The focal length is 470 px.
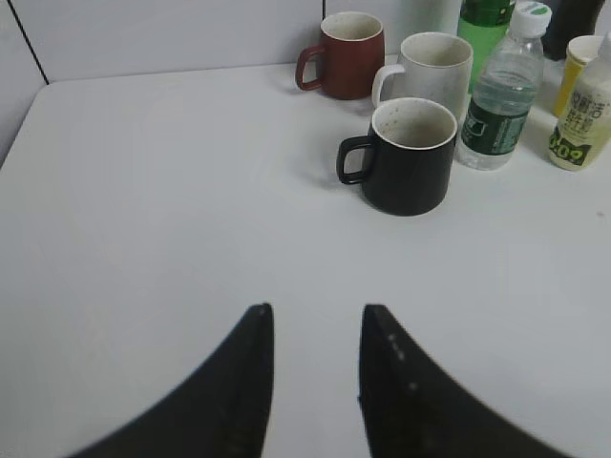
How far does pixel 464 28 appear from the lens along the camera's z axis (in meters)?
0.575

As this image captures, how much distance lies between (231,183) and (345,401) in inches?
10.28

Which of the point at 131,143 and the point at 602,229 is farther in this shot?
the point at 131,143

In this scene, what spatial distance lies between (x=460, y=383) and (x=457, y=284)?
8.9 cm

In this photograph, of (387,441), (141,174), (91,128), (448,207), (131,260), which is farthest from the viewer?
(91,128)

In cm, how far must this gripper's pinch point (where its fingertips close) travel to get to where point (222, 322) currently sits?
28.7

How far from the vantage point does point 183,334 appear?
0.385 m

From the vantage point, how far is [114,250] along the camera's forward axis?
0.448 metres

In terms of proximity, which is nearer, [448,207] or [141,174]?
[448,207]

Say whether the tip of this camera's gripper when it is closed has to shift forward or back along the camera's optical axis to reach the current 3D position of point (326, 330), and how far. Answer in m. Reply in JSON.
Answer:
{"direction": "forward", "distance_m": 0.265}

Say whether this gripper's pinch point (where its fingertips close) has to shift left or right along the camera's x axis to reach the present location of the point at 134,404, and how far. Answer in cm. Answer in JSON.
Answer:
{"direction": "left", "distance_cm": 12.9}

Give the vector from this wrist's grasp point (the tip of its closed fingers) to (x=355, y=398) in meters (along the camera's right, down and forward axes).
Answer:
(0.034, 0.101, 0.227)

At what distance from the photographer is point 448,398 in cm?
7.7

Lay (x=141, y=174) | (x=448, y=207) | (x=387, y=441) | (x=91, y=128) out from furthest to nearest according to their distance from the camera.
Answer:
1. (x=91, y=128)
2. (x=141, y=174)
3. (x=448, y=207)
4. (x=387, y=441)

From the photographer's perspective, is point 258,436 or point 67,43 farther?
point 67,43

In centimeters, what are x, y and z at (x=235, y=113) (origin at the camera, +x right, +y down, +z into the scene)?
(-9.0, -12.8, 60.4)

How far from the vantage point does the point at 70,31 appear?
2.012 ft

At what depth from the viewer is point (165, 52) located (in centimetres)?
65.2

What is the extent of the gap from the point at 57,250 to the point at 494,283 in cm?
40.2

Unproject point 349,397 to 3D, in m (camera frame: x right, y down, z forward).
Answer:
(0.033, 0.136, 0.348)

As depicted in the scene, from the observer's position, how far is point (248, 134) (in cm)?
57.4

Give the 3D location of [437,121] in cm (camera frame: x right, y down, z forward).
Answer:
(13.2, -9.1, 47.0)

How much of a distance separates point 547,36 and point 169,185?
0.571 metres

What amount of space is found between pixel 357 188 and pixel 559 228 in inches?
7.84

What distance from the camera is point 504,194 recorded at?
19.33 inches

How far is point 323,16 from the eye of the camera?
0.651 meters

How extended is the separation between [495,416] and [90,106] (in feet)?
2.118
